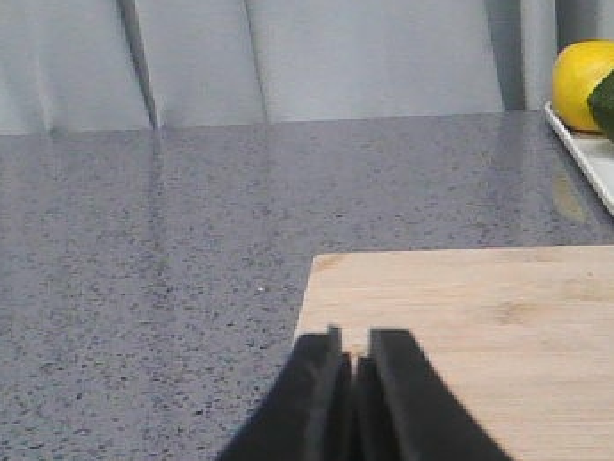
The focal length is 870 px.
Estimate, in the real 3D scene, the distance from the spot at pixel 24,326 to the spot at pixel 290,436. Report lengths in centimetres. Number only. 32.6
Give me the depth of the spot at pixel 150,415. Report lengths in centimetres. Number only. 31.6
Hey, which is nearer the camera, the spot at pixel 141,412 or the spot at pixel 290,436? spot at pixel 290,436
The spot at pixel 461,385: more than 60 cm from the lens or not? no
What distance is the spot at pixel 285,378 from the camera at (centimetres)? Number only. 10.7
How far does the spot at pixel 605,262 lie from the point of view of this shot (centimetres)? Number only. 36.4
